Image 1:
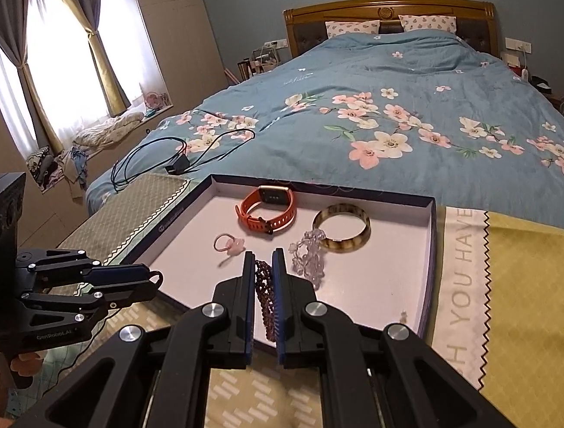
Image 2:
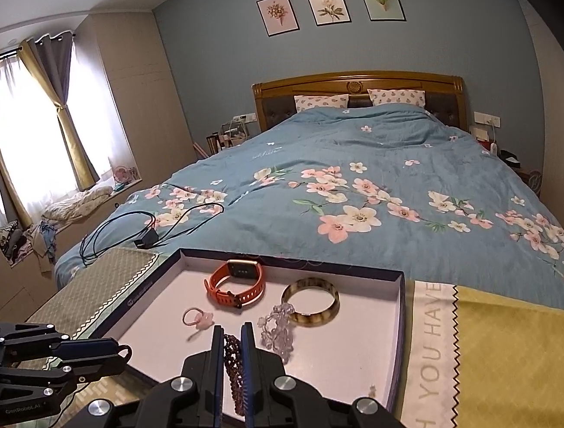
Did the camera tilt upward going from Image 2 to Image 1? No.
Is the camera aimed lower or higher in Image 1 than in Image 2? Lower.
